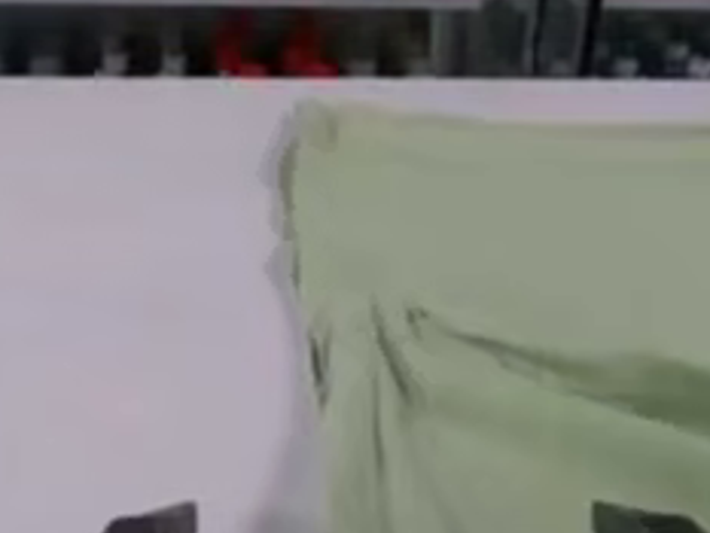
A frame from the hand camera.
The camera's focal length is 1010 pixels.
Question: Which sits further from the lens, the spot at pixel column 376, row 504 or the spot at pixel column 604, row 239?
Answer: the spot at pixel column 604, row 239

Question: Camera distance of the spot at pixel column 653, row 482?
Answer: 28.7 centimeters

Question: If I'm looking through this camera, how far away is the spot at pixel column 623, row 400?
Answer: 32.1 centimeters

